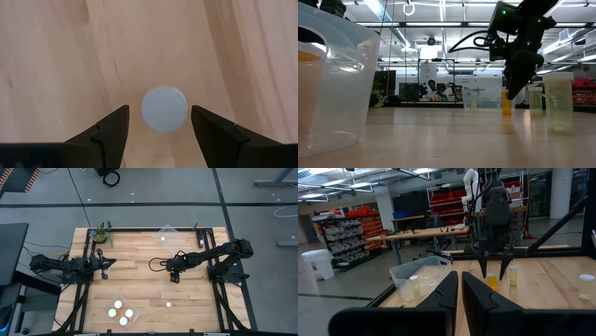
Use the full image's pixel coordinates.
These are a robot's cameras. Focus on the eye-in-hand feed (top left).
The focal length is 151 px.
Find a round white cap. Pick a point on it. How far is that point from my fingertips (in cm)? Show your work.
Where the fingertips would meet: pixel (162, 110), depth: about 10.9 cm
Round white cap: pixel (164, 110), depth: about 8.8 cm
Forward = object depth - fingertip depth = 8.8 - 10.9 = -2.1 cm
Right of the fingertips: about -0.1 cm
Down from the fingertips: about -0.4 cm
Straight-line distance = sqrt(forward^2 + right^2 + down^2) = sqrt((-2.1)^2 + (-0.1)^2 + (-0.4)^2) = 2.1 cm
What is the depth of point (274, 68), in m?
0.148
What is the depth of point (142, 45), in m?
0.144
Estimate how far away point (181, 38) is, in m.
0.146
